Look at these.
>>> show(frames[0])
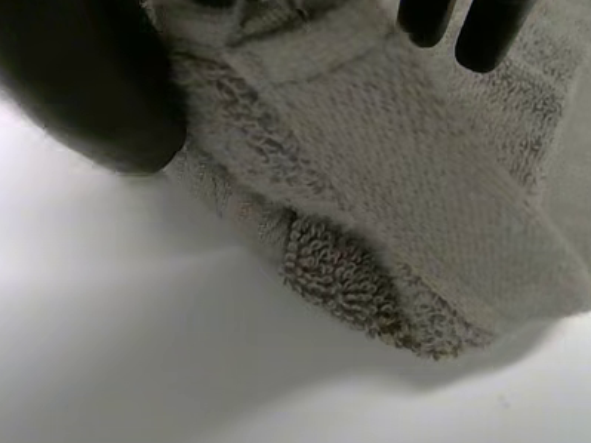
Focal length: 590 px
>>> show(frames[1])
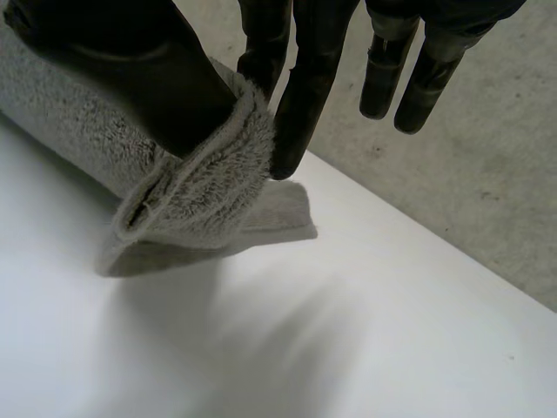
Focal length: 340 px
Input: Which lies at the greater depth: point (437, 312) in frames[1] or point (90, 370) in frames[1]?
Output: point (437, 312) in frames[1]
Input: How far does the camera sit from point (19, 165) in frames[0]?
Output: about 8.6 in
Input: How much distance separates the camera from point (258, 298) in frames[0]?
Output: about 8.7 in
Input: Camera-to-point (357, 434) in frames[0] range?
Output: about 8.4 in
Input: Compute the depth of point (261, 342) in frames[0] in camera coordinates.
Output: about 8.5 in
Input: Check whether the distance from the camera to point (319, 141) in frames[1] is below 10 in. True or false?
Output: false
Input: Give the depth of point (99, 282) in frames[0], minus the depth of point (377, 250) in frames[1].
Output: -11.2 in
